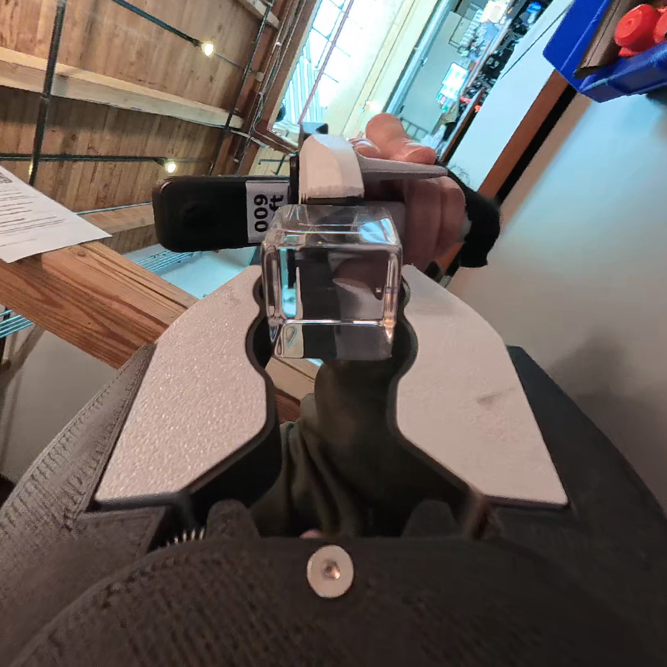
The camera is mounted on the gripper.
Q1. Is point (93,135) located more distant from the camera compared to point (95,335)?
A1. yes

Q2. whats closer to the camera point (482,443) or point (243,32)
A2. point (482,443)

Q3. camera-to-point (101,192) minus camera-to-point (311,468), in m?
A3. 3.422 m

